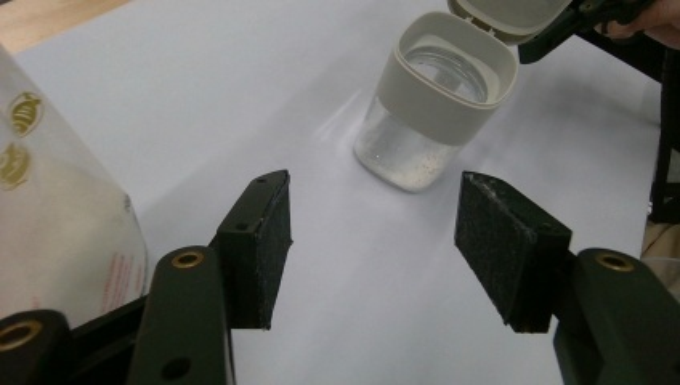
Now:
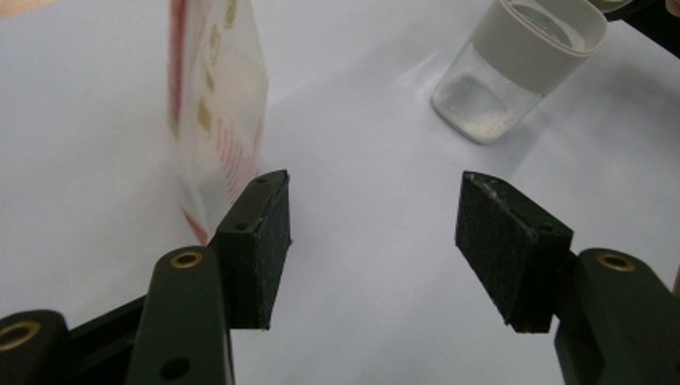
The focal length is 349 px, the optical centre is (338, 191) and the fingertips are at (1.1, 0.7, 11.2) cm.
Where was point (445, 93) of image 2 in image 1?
[367, 142]
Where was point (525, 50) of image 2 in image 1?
[431, 106]
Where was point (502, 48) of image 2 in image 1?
[410, 106]
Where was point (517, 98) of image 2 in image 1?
[437, 150]
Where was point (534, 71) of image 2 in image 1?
[446, 126]
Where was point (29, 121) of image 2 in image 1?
out of view
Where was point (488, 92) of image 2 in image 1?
[409, 141]
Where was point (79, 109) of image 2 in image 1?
out of view
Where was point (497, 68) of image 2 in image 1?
[410, 125]
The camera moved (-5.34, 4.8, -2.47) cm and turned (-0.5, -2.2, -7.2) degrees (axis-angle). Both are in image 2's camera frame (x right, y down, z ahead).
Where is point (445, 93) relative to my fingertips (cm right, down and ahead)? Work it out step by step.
Match in image 1: (367, 142)
Lens distortion: small
Without the rotation = (367, 142) rotated by (0.5, 2.2, 7.2) degrees = (387, 144)
Disparity in x = 387 - 445 = -58 px
Pixels from centre = 387 - 338 = 49 px
Depth = (focal length · move right - pixels from centre · move ahead) / disparity = (349 · (-5.34) - 49 · (-2.47)) / (-58) = (-1863.66 - (-121.03)) / (-58) = -1742.63 / (-58) = 30.0 cm
Right of the camera = (x - centre x) · depth / focal length = (445 - 338) · 30.0 / 349 = 9.2 cm
Down from the camera = (y - centre y) · depth / focal length = (93 - 191) · 30.0 / 349 = -8.4 cm
From the fingertips = (right, down, depth) - fingertips = (9.2, -8.4, 30.0) - (1.1, 0.7, 11.2) = (8.1, -9.1, 18.8) cm
Would closing now pinch that exact spot? no
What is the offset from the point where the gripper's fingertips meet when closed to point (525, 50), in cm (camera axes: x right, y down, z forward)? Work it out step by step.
Match in image 1: (431, 106)
Lens distortion: small
Without the rotation = (431, 106) rotated by (0.5, 2.2, 7.2) degrees = (456, 115)
Disparity in x = 456 - 525 = -69 px
Pixels from centre = 456 - 338 = 118 px
Depth = (focal length · move right - pixels from centre · move ahead) / disparity = (349 · (-5.34) - 118 · (-2.47)) / (-69) = (-1863.66 - (-291.46)) / (-69) = -1572.2 / (-69) = 22.8 cm
Right of the camera ≈ 12.4 cm
Down from the camera ≈ -9.3 cm
From the fingertips = (right, down, depth) - fingertips = (12.4, -9.3, 22.8) - (1.1, 0.7, 11.2) = (11.3, -10.0, 11.6) cm
Would closing now pinch that exact spot? no
